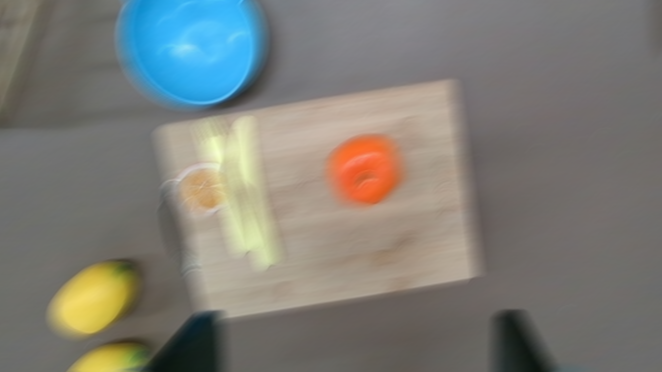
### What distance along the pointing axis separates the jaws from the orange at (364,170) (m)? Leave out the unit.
0.307

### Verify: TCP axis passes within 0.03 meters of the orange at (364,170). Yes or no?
yes

